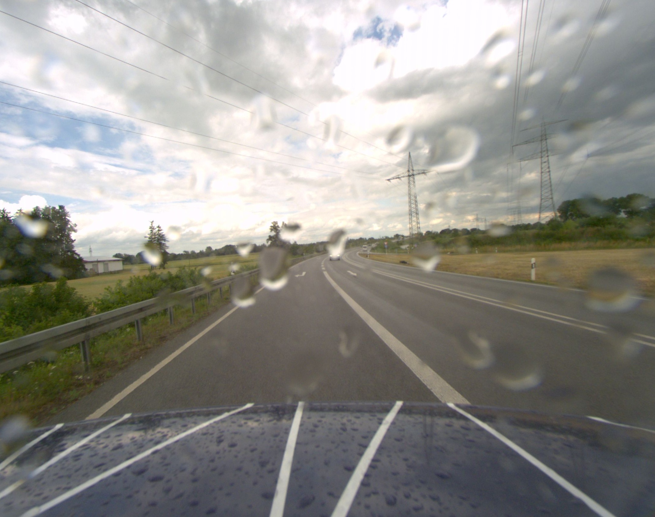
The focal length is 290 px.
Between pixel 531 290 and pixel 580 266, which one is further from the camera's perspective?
pixel 580 266

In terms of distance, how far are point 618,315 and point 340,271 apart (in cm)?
1814

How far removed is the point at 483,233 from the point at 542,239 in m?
14.1

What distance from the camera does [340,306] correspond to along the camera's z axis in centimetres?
891

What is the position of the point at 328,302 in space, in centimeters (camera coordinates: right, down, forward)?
(-3, 147, 963)

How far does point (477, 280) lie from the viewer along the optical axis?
51.7ft

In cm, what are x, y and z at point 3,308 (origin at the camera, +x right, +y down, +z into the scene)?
(-732, 112, 589)

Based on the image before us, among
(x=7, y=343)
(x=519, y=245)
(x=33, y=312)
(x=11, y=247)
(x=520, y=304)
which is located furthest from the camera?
(x=11, y=247)

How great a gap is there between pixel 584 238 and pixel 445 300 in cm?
6872

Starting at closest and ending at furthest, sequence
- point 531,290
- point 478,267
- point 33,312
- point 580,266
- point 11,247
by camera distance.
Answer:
point 33,312
point 531,290
point 580,266
point 478,267
point 11,247

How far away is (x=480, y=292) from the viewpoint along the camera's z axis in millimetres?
11503

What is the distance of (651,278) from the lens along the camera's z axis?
13.7 meters

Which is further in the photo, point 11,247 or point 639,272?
point 11,247

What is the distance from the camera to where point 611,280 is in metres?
13.8

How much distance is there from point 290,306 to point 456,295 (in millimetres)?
5954

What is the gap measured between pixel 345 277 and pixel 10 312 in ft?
49.1

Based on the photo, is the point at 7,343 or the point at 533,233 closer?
the point at 7,343

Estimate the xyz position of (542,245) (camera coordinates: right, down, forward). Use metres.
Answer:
(42.76, -2.70, 62.41)

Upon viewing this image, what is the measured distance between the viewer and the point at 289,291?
12.7m

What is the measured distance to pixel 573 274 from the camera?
16.7m

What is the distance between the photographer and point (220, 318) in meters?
7.45

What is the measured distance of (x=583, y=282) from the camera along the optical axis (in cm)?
1376

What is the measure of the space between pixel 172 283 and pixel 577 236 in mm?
74843
